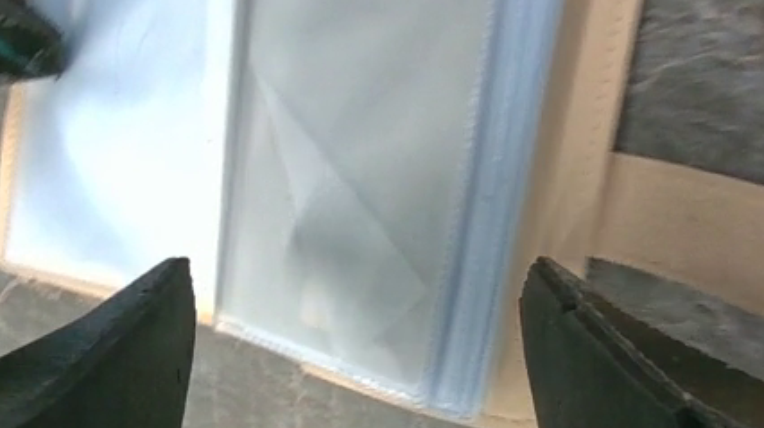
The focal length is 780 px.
Q1. What's the distance to the small beige folding card holder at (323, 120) from the camera position?
A1. 6.7 inches

Q2. Which way, and how far, should the hand shift sideways to be centered on the small beige folding card holder?
A2. 0.3 inches left

